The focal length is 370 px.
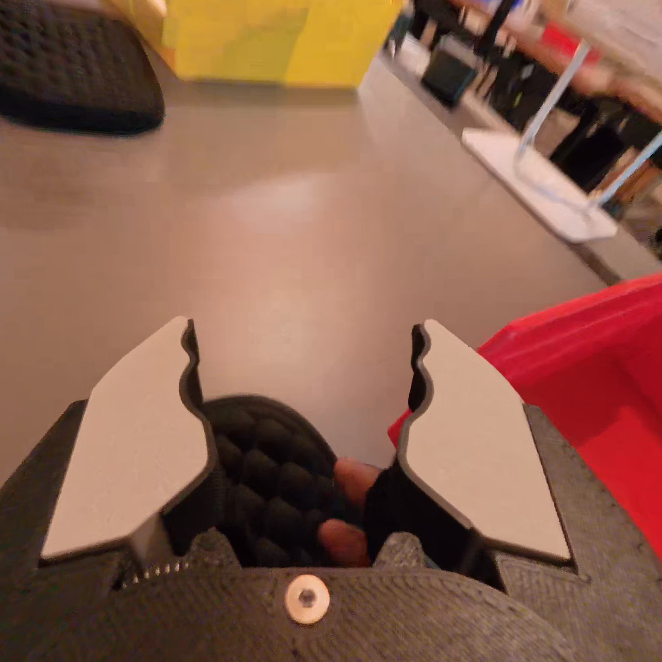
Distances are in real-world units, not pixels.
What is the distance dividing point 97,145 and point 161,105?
0.07 m

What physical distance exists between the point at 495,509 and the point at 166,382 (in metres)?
0.08

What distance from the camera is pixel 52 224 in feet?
0.69

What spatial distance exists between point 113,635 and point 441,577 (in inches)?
1.71

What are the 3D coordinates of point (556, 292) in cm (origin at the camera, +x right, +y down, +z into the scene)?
(22.4, -3.8, 39.5)

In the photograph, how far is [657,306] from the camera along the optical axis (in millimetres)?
288

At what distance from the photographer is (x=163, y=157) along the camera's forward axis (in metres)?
0.28

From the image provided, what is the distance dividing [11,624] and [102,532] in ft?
0.05

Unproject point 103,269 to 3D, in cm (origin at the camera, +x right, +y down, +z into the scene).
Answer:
(-13.2, -3.5, 20.7)

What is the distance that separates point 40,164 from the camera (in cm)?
23.4

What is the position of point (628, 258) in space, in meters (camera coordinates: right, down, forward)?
(0.389, -0.094, 0.525)

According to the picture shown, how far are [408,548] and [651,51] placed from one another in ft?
1.92

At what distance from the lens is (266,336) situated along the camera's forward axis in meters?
0.22

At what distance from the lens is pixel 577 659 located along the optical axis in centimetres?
4.6

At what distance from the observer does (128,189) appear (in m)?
0.25

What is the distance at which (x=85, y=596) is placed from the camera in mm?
50

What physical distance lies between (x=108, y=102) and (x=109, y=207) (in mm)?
95

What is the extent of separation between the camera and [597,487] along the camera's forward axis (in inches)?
2.85
